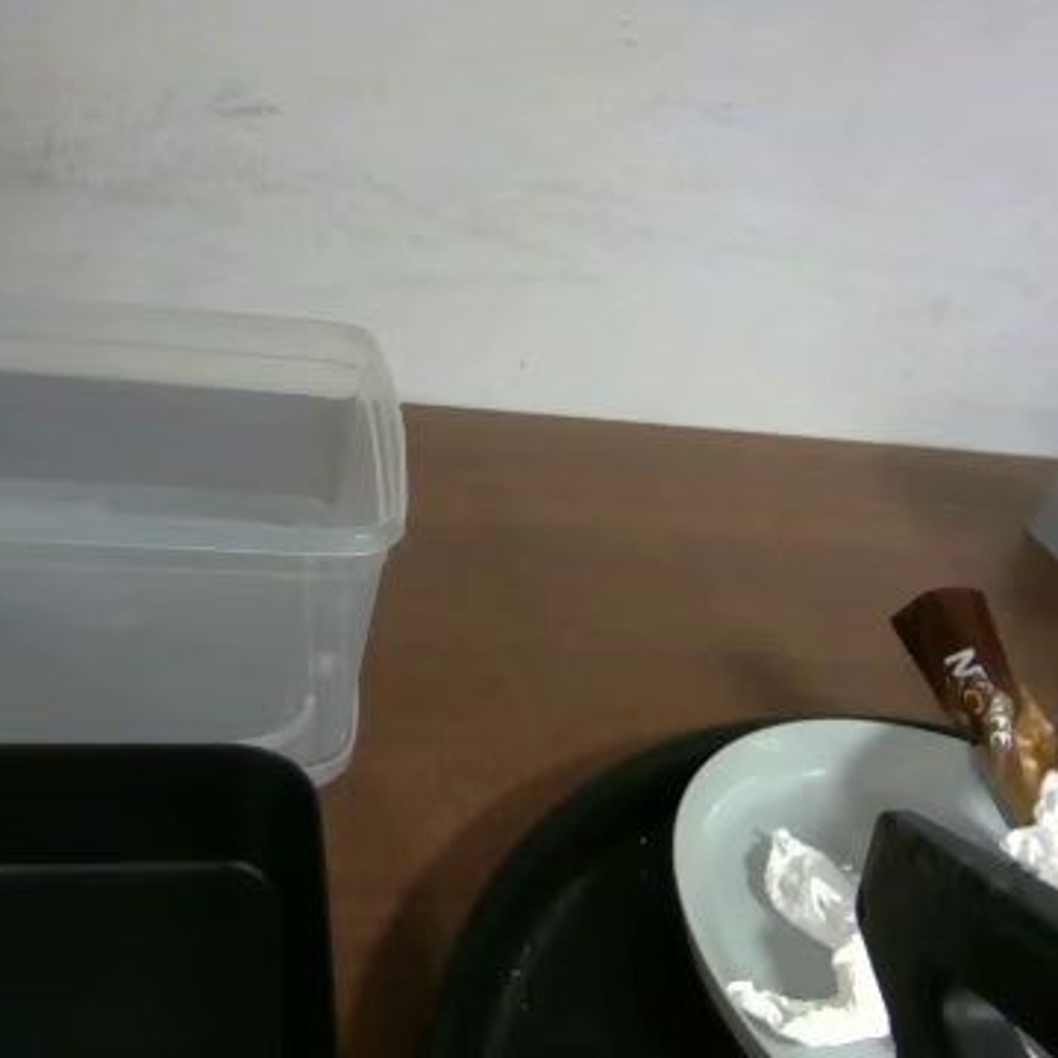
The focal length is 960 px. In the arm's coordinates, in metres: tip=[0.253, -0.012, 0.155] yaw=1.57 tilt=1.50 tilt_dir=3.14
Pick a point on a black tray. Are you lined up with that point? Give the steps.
Black tray: at (568, 983)
Going straight down, the gripper lands: below the picture
Gap right in the picture ≈ 0.068 m
Gap up in the picture ≈ 0.106 m
Picture right, in the arm's axes = (cos(yaw), sin(yaw)) = (cos(1.57), sin(1.57)) = (0.001, 1.000)
Picture up, in the arm's axes = (-sin(yaw), cos(yaw)) = (-1.000, 0.001)
Move = gap right × picture right + gap up × picture up = 0.068 × (0.001, 1.000) + 0.106 × (-1.000, 0.001) = (-0.106, 0.068) m
Goal = tip + move = (0.253, -0.012) + (-0.106, 0.068) = (0.147, 0.056) m
Distance to move = √((-0.106)² + 0.068²) = 0.126 m
Lined up (within 0.02 m)? 0.126 ≥ 0.02, so no
